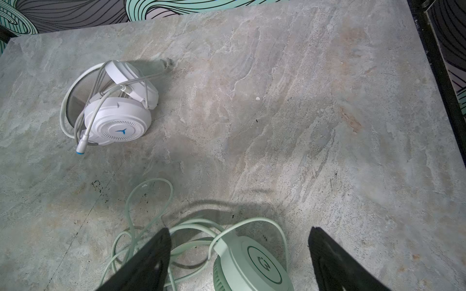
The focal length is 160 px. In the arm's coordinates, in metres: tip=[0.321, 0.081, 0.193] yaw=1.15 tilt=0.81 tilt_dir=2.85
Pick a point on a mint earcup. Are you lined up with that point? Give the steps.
Mint earcup: pixel (252, 265)
Going straight down, the gripper lands at: (253, 215)
Gap right in the image ≈ 0.001 m
Gap up in the image ≈ -0.044 m
Image right, in the arm's axes = (cos(yaw), sin(yaw)) = (cos(1.15), sin(1.15)) = (0.408, 0.913)
Image up, in the arm's axes = (-sin(yaw), cos(yaw)) = (-0.913, 0.408)
Move = gap right × image right + gap up × image up = 0.001 × (0.408, 0.913) + (-0.044) × (-0.913, 0.408) = (0.041, -0.017) m
Goal = tip + move = (0.321, 0.081) + (0.041, -0.017) = (0.362, 0.064) m
Distance to move = √(0.041² + (-0.017)²) = 0.044 m
Lined up (within 0.02 m)? 0.044 ≥ 0.02, so no
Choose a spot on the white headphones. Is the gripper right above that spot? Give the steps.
White headphones: pixel (113, 109)
Going straight down, the gripper lands at: (253, 215)
Gap right in the image ≈ -0.215 m
Gap up in the image ≈ 0.153 m
Image right, in the arm's axes = (cos(yaw), sin(yaw)) = (cos(1.15), sin(1.15)) = (0.408, 0.913)
Image up, in the arm's axes = (-sin(yaw), cos(yaw)) = (-0.913, 0.408)
Move = gap right × image right + gap up × image up = -0.215 × (0.408, 0.913) + 0.153 × (-0.913, 0.408) = (-0.227, -0.134) m
Goal = tip + move = (0.321, 0.081) + (-0.227, -0.134) = (0.094, -0.053) m
Distance to move = √((-0.227)² + (-0.134)²) = 0.264 m
Lined up (within 0.02 m)? 0.264 ≥ 0.02, so no
